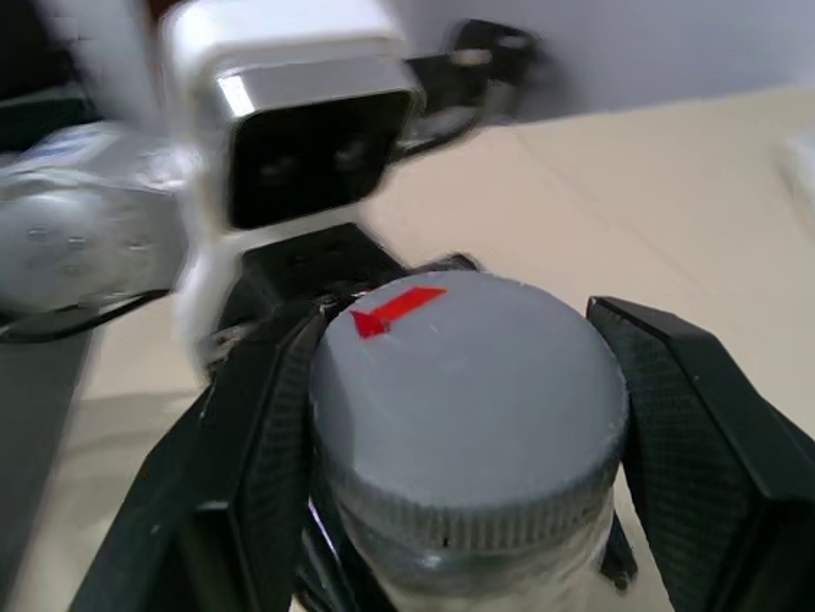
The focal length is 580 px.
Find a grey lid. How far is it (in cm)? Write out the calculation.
Pixel: (468, 409)
Endpoints: (315, 410), (626, 410)
Size in the image = 626 - 315 = 311 px
Real size ~ 4.3 cm
Depth = focal length * real size / size in the image = 580 * 4.3 / 311 = 8.0 cm
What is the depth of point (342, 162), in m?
0.130
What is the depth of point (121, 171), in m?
0.201
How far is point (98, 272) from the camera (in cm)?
20.2
